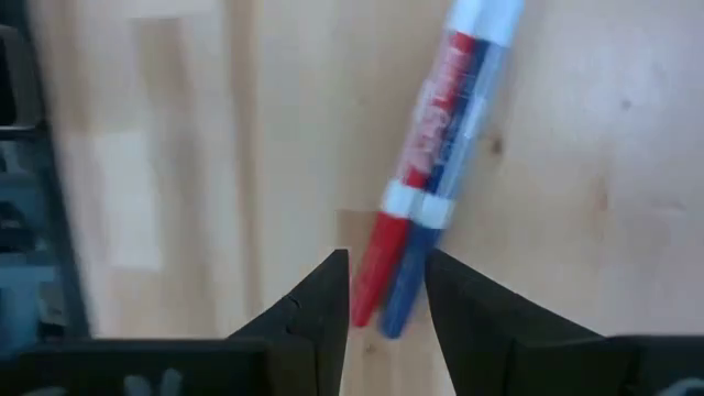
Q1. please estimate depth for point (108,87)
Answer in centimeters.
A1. 15.6 cm

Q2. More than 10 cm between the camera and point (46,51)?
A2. yes

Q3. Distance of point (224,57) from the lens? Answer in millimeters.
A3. 137 mm

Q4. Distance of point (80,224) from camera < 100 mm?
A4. no

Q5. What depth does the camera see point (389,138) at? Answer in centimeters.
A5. 12.6 cm

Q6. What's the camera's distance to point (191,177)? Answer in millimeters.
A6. 153 mm

